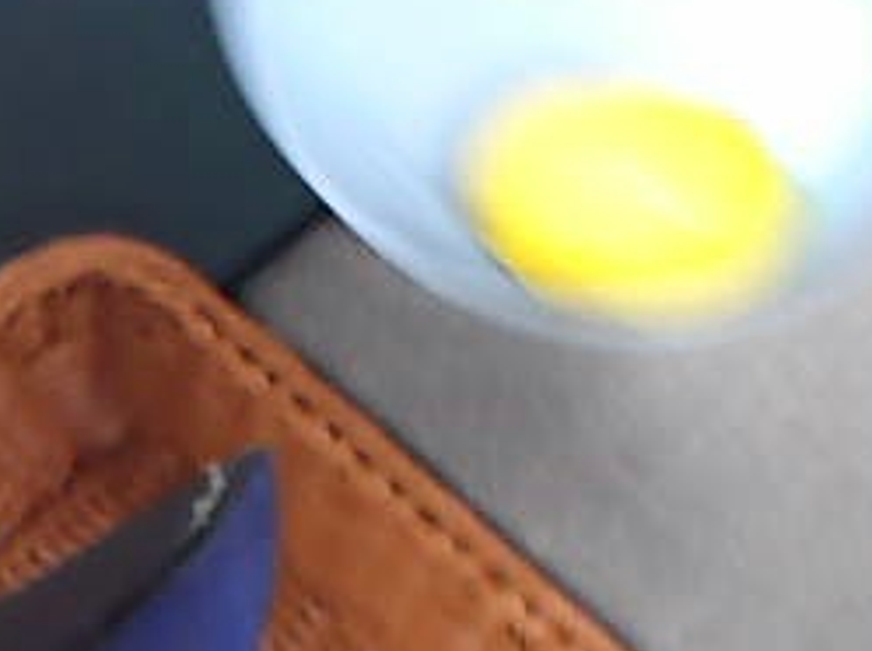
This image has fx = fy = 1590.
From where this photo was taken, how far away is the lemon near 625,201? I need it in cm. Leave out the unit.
32.5
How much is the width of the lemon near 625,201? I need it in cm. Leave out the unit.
5.0
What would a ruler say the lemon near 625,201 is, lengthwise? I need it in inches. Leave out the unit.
2.9
